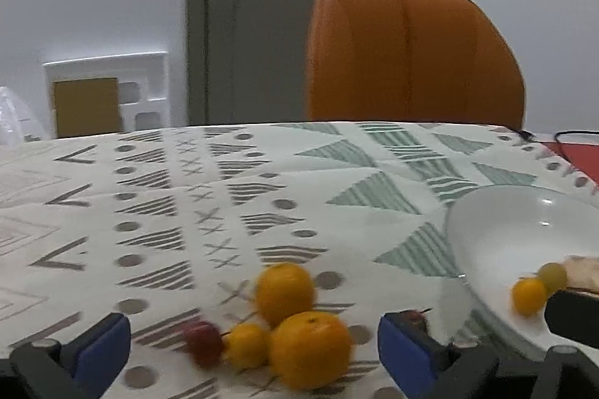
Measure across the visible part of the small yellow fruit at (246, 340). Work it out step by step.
Actual size ≈ 2.6 cm
Edge pixels: (245, 371), (247, 322)
Size in the image = √((247 − 245)² + (371 − 322)²) = 49 px
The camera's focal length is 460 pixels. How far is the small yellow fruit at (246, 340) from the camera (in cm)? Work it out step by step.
Distance = focal length × actual size / size in the image = 460 × 2.6 / 49 = 24.4 cm
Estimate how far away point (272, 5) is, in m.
1.559
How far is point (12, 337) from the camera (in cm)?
23.5
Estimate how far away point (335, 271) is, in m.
0.302
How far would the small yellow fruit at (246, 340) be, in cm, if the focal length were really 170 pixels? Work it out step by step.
Distance = focal length × actual size / size in the image = 170 × 2.6 / 49 = 9.0 cm
